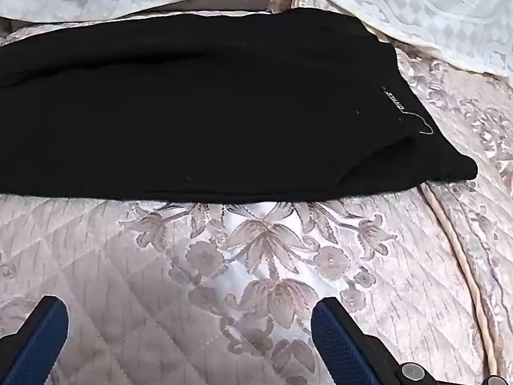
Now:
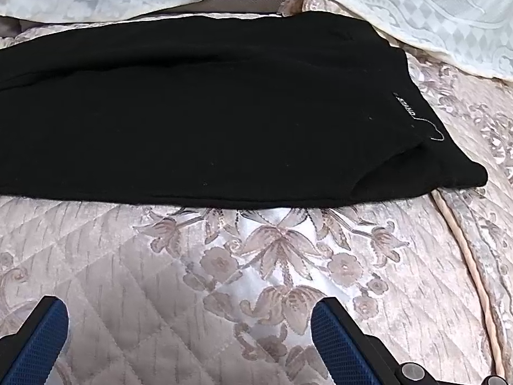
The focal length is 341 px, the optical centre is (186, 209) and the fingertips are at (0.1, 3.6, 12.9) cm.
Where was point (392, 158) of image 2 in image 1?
[379, 151]
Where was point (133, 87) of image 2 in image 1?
[120, 85]
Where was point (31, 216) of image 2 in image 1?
[19, 213]
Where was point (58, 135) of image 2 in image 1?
[46, 133]
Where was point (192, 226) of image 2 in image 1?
[177, 220]
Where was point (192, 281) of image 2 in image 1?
[178, 275]
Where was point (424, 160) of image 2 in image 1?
[412, 153]
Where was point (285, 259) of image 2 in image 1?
[271, 253]
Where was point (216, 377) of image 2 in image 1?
[201, 370]
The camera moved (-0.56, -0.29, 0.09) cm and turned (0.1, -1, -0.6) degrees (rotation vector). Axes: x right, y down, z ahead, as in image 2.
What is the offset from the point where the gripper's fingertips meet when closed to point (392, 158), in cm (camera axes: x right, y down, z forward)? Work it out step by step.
Same point in image 1: (379, 151)
Lens distortion: too large to triangulate
Depth ~ 22.9 cm
Right of the camera ~ 16.1 cm
Down from the camera ~ -4.0 cm
From the fingertips = (right, down, depth) - fingertips = (16.1, -4.0, 22.9) - (0.1, 3.6, 12.9) = (16.0, -7.6, 10.0) cm
Would closing now pinch that exact spot? no
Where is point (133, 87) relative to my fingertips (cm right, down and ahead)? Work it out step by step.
Same point in image 1: (120, 85)
Lens distortion: small
Corrected for the turn = (120, 85) rotated by (-0.1, 1, 0.6) degrees = (127, 85)
Disparity in x = 127 - 133 = -6 px, too small to triangulate
Depth ~ 31.6 cm
Right of the camera ~ -5.2 cm
Down from the camera ~ -11.9 cm
From the fingertips = (right, down, depth) - fingertips = (-5.2, -11.9, 31.6) - (0.1, 3.6, 12.9) = (-5.3, -15.5, 18.7) cm
Would closing now pinch that exact spot? no
